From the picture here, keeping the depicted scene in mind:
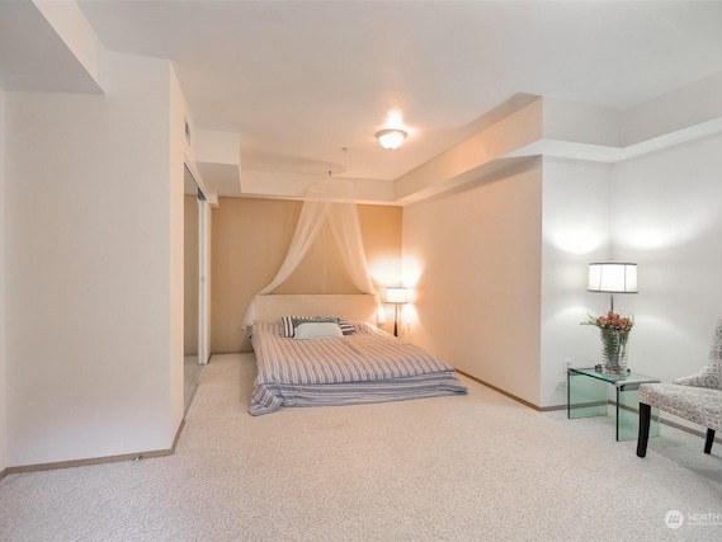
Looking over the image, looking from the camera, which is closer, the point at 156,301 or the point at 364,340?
the point at 156,301

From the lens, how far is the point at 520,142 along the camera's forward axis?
3.11 m

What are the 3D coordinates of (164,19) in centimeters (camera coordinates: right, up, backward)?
(-104, 132, -200)

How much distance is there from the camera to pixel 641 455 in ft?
8.28

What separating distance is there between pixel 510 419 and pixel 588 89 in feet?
8.43

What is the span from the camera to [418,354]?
392 cm

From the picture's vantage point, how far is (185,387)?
3.32m

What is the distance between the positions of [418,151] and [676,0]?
254 cm

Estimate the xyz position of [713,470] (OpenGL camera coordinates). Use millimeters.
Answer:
(2128, -1204, -2372)

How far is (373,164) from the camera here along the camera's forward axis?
4802mm

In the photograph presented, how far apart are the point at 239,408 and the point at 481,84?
125 inches

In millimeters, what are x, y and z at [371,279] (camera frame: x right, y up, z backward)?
(144, -131, -5669)

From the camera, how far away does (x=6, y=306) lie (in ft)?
7.09

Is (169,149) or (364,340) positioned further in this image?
(364,340)

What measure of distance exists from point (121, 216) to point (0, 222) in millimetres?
601

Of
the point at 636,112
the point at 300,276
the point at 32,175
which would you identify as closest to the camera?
the point at 32,175

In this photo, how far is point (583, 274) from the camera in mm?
3447

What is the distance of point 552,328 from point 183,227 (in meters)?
3.14

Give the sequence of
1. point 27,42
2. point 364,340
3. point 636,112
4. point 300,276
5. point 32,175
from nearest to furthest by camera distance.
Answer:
point 27,42 < point 32,175 < point 636,112 < point 364,340 < point 300,276

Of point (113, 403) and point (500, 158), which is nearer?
point (113, 403)

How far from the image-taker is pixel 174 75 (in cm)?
253

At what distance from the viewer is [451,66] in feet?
8.17

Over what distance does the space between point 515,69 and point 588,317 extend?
7.27 feet
